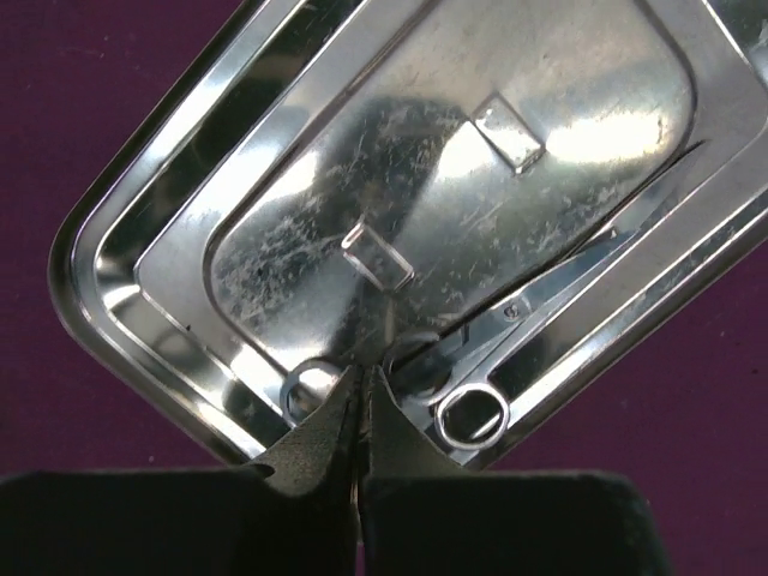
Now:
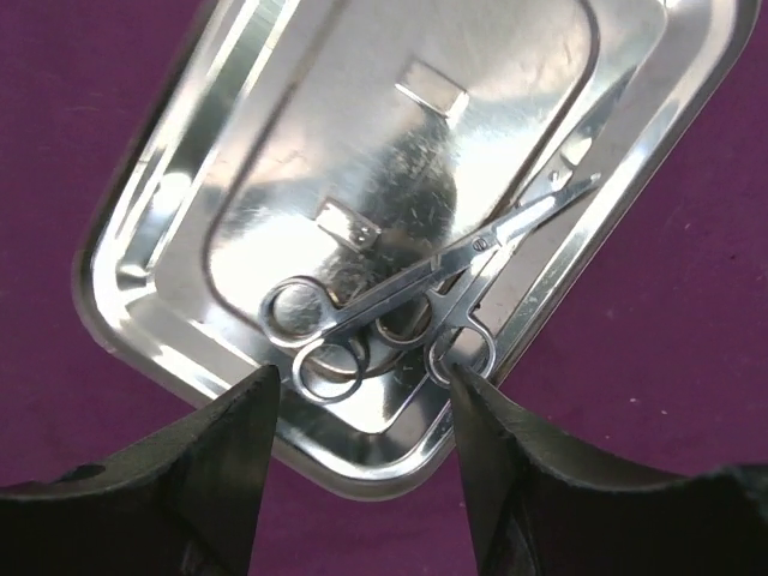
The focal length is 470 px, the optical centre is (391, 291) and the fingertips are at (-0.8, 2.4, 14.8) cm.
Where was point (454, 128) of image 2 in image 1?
[520, 182]
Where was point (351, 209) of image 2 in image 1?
[386, 243]
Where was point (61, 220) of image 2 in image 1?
[37, 180]
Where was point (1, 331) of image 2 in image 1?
out of view
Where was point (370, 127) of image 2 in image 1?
[428, 160]
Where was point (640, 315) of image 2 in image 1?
[653, 411]
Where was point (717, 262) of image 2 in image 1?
[738, 373]
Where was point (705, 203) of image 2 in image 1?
[744, 315]
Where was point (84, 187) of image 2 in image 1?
[73, 147]
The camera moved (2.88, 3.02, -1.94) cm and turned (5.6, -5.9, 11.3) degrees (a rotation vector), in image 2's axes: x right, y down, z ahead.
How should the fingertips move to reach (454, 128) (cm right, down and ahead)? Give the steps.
Match in image 1: (520, 182)
Lens distortion: small
With the camera's turn undone = (520, 182) rotated by (-5.6, 5.9, -11.3) degrees = (550, 199)
Parallax in x = 550 - 454 = 96 px
Pixels from centre = 550 - 391 = 159 px
Depth = (focal length × move right - pixels from centre × move ahead) / parallax = (470 × 2.88 - 159 × (-1.94)) / 96 = (1353.6 - (-308.46)) / 96 = 1662.06 / 96 = 17.3 cm
Right of the camera = (x - centre x) × depth / focal length = (454 - 391) × 17.3 / 470 = 2.3 cm
Down from the camera = (y - centre y) × depth / focal length = (128 - 291) × 17.3 / 470 = -6.0 cm
Offset = (right, down, depth) - fingertips = (2.3, -6.0, 17.3) - (-0.8, 2.4, 14.8) = (3.1, -8.4, 2.5) cm
Between the fingers? no
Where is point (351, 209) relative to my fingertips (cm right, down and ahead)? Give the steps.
Match in image 1: (386, 243)
Lens distortion: small
With the camera's turn undone = (386, 243) rotated by (-5.6, 5.9, -11.3) degrees = (429, 286)
Parallax in x = 429 - 351 = 78 px
Pixels from centre = 429 - 391 = 38 px
Depth = (focal length × move right - pixels from centre × move ahead) / parallax = (470 × 2.88 - 38 × (-1.94)) / 78 = (1353.6 - (-73.72)) / 78 = 1427.32 / 78 = 18.3 cm
Right of the camera = (x - centre x) × depth / focal length = (351 - 391) × 18.3 / 470 = -1.6 cm
Down from the camera = (y - centre y) × depth / focal length = (209 - 291) × 18.3 / 470 = -3.2 cm
Offset = (right, down, depth) - fingertips = (-1.6, -3.2, 18.3) - (-0.8, 2.4, 14.8) = (-0.8, -5.6, 3.5) cm
Between the fingers? no
